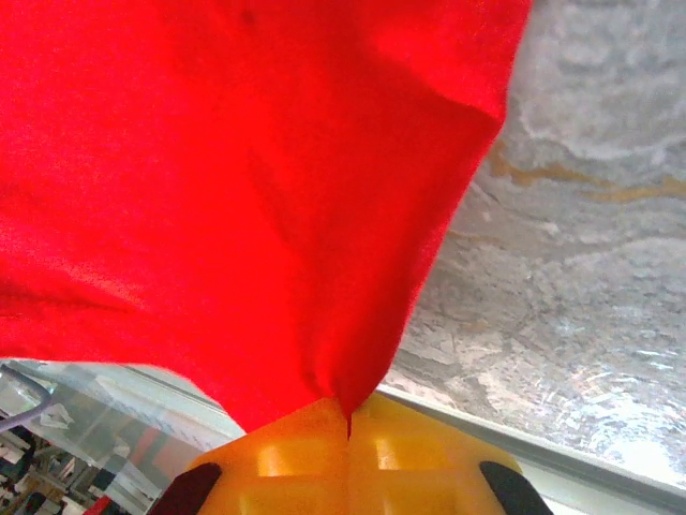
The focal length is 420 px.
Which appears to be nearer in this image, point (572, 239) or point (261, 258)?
point (572, 239)

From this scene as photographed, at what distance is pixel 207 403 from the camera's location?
0.22 meters

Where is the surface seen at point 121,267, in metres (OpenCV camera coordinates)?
(-0.063, 0.003, 0.118)

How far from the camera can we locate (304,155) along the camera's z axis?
75 mm

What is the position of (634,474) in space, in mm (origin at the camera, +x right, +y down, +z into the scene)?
(75, 56, 107)

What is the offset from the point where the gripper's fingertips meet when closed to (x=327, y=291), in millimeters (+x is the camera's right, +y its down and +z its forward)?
(-5, -28, 1)

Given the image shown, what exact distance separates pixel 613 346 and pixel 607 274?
19 mm

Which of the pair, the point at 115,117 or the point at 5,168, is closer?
the point at 115,117

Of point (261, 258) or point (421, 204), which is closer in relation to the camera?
point (421, 204)

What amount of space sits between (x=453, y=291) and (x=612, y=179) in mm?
37

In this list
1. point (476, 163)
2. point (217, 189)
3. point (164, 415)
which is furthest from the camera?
point (164, 415)

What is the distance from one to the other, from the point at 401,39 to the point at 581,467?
0.12 m

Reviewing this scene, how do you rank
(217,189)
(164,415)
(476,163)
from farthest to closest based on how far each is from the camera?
(164,415) → (217,189) → (476,163)

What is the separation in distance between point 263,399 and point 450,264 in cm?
7.7

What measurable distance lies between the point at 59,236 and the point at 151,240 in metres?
0.03

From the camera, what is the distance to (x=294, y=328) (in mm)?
107

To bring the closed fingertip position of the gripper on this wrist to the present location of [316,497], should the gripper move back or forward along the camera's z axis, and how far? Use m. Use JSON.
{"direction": "back", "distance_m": 0.037}

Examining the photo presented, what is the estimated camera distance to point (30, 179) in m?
0.11

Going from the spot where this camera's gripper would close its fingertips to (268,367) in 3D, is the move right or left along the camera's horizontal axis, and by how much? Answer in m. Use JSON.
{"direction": "left", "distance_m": 0.023}

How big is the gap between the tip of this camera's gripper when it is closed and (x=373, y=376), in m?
0.01

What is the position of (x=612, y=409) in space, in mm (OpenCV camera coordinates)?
(61, 34, 94)

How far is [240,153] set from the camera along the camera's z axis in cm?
8.0

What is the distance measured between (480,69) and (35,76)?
86mm

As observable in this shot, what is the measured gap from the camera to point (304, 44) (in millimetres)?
62

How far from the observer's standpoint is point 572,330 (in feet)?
0.27

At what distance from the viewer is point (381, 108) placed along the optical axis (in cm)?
6.6

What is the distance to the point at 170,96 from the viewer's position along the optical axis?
0.08 m
